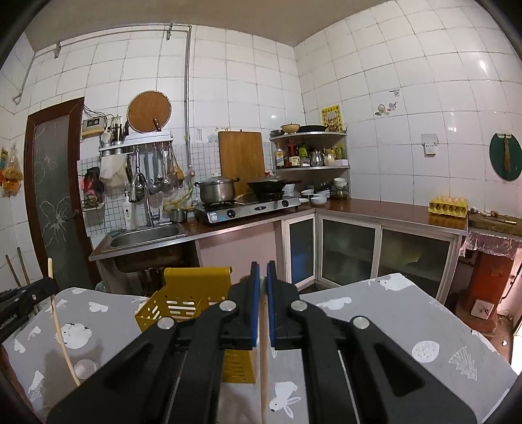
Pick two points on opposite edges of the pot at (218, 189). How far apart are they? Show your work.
Actual size: about 16.8 cm
Opposite edges: (216, 176), (218, 202)
Apparent size = sqrt((218 - 216)^2 + (202 - 176)^2) = 26 px
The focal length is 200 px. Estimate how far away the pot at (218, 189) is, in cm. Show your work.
Distance = focal length * actual size / apparent size = 200 * 16.8 / 26 = 129.2 cm
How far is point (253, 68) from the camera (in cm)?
169.1
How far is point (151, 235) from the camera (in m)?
1.080
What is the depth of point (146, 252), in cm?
96.6
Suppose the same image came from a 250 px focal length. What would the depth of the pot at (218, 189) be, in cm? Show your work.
Distance = focal length * actual size / apparent size = 250 * 16.8 / 26 = 161.5 cm
